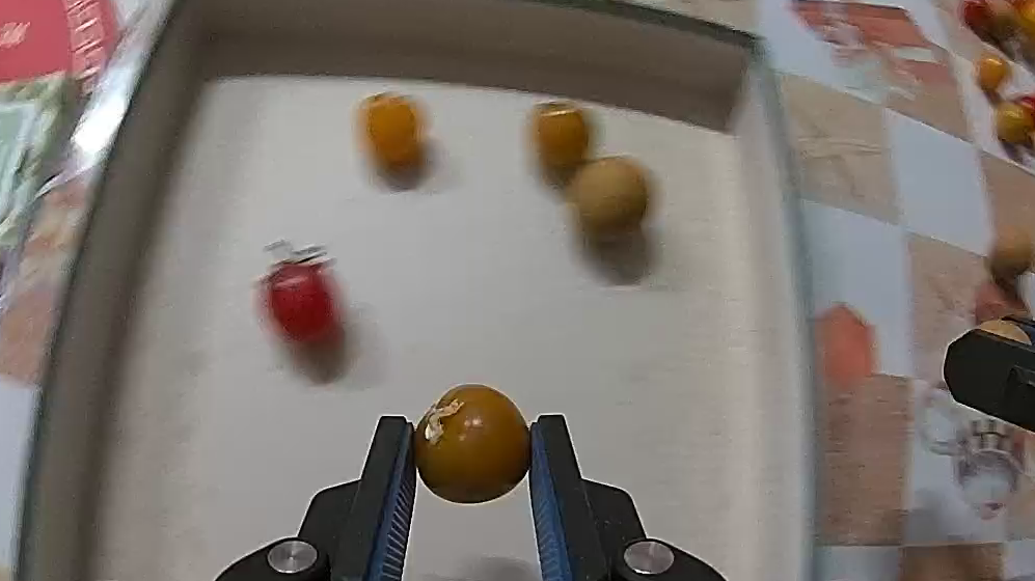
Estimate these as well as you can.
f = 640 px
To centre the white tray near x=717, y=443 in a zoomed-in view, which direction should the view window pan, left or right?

right

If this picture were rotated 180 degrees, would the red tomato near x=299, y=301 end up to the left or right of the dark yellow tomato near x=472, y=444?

right

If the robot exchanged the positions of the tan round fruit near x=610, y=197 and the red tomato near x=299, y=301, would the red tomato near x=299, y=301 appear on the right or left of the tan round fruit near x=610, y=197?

right

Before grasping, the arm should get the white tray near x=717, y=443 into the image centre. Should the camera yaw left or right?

right

